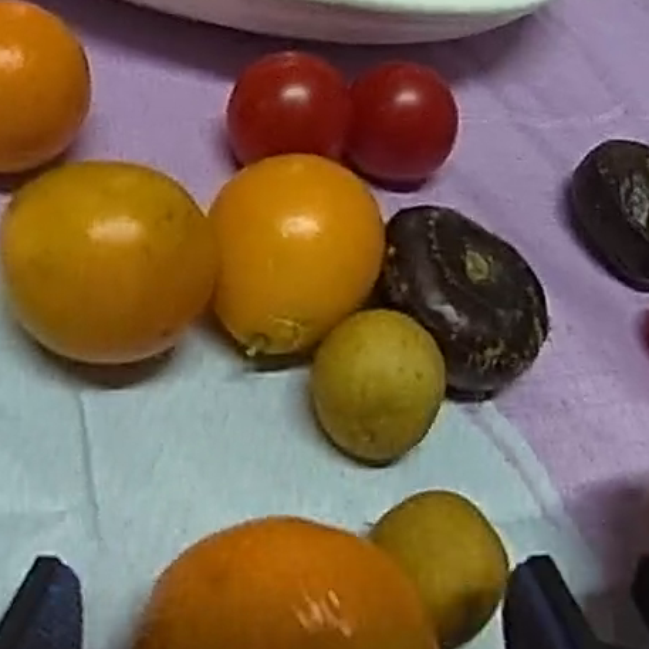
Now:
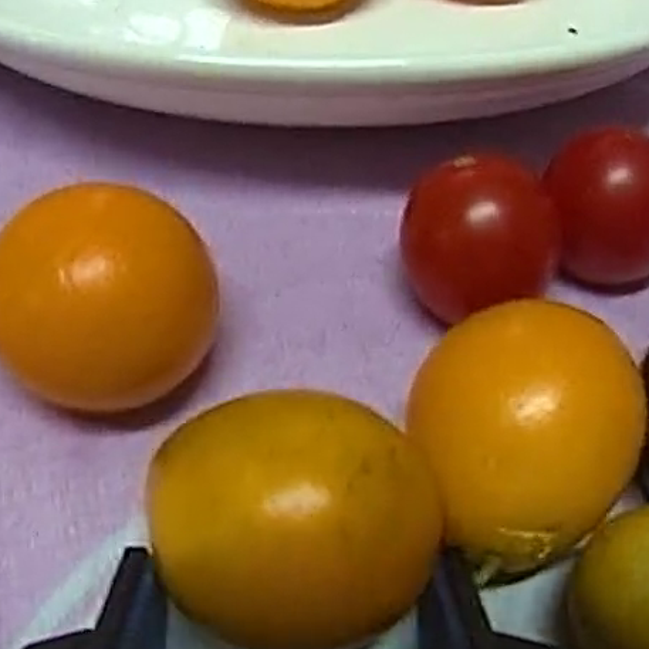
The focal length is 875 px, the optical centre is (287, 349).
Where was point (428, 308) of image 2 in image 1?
[239, 161]
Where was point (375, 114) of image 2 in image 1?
[233, 15]
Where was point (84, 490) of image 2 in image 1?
out of view
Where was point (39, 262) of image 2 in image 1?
out of view
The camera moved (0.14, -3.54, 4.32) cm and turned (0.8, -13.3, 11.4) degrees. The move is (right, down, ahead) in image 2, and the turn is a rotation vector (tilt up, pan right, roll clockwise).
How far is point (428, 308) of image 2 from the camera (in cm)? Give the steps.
Same point in image 1: (239, 161)
Lens distortion: small
Corrected for the turn = (239, 161) rotated by (-0.8, 13.3, -11.4) degrees = (407, 165)
Disparity in y = 165 - 308 = -143 px
Pixels from centre = 165 - 349 = -184 px
Depth = (focal length · move down - pixels from centre · move ahead) / disparity = (875 · (-3.54) - (-184) · 4.32) / (-143) = (-3097.5 - (-794.88)) / (-143) = -2302.62 / (-143) = 16.1 cm
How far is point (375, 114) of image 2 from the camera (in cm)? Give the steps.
Same point in image 1: (233, 15)
Lens distortion: too large to triangulate
Depth ≈ 16.5 cm
